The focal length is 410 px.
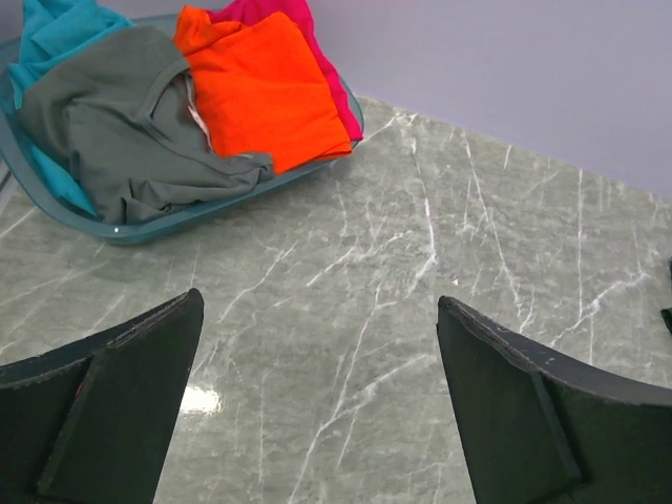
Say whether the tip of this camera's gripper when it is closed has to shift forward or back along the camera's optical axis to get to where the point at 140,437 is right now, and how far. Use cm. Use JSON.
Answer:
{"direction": "back", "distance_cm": 4.5}

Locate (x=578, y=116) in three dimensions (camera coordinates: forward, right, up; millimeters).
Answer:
(641, 384, 219)

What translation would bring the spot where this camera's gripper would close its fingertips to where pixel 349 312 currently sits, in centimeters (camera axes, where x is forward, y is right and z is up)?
(31.2, 2.2, -4.7)

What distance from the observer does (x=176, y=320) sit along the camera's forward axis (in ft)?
0.416

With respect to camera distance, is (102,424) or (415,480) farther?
(415,480)

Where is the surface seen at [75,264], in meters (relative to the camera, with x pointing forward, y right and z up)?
(0.395, -0.252, -0.009)

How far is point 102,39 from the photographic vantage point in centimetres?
40.7

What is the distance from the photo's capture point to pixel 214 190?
14.94 inches

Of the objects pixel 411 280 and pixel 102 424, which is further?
pixel 411 280

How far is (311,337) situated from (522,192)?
1.411ft

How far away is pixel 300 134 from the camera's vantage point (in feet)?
1.440

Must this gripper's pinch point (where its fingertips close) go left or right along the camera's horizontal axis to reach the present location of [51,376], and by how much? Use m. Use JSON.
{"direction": "left", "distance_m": 0.045}

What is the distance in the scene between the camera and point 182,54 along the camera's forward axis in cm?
46.2

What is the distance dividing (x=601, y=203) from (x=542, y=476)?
767 mm

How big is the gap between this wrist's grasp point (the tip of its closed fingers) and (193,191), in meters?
0.263

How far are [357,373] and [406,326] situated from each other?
85mm

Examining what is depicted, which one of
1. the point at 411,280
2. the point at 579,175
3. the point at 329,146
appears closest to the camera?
the point at 329,146

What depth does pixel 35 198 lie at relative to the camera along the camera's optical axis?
34.7 cm

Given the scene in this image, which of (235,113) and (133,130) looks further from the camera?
(235,113)

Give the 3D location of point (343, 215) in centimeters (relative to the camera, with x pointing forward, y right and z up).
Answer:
(51.9, 1.2, 4.9)

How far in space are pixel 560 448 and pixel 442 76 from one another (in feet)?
2.052

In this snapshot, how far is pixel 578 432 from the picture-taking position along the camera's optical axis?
0.063 metres

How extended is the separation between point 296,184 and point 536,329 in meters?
0.362

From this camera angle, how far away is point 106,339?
9.8 cm

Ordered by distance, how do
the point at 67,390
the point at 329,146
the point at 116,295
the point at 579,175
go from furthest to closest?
1. the point at 579,175
2. the point at 329,146
3. the point at 116,295
4. the point at 67,390

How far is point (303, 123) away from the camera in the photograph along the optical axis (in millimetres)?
445

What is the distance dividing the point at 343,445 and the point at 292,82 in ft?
1.285
